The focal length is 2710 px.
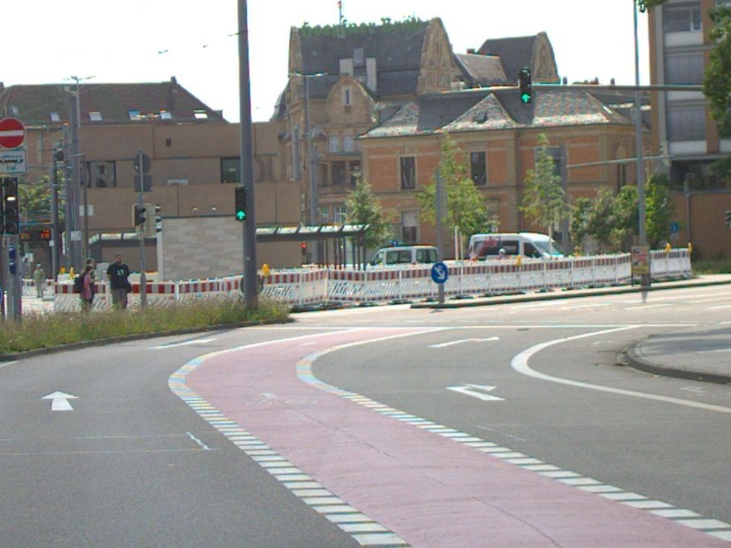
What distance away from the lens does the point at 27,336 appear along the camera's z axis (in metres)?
47.1

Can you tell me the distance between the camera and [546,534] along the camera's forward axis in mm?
14799

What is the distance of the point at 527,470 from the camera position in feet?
64.1

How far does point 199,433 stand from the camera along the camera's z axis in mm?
25405

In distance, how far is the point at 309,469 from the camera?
2007cm

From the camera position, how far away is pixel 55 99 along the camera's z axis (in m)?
51.4

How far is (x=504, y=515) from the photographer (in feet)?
52.4

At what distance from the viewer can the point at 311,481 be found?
63.3ft

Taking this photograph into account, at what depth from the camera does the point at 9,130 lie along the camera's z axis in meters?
51.2
